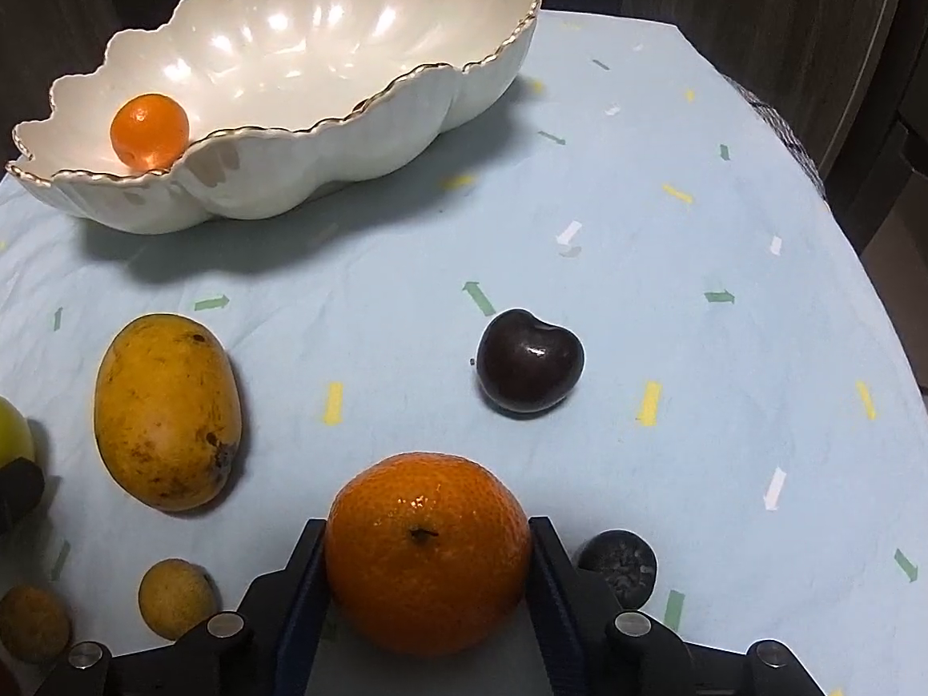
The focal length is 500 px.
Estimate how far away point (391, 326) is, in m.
0.163
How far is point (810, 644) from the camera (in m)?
0.097
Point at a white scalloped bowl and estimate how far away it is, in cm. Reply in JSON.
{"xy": [310, 82], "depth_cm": 25.2}
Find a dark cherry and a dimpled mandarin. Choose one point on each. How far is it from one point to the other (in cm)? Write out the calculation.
Dark cherry: pixel (528, 360), depth ≈ 12.9 cm
Dimpled mandarin: pixel (150, 129), depth ≈ 19.0 cm
Gap in the image plane ≈ 20.3 cm
Depth gap = 19.0 - 12.9 = 6.1 cm
Distance = √(gap in the image plane² + depth gap²) = √(20.3² + 6.1²) = 21.2 cm
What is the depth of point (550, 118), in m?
0.219
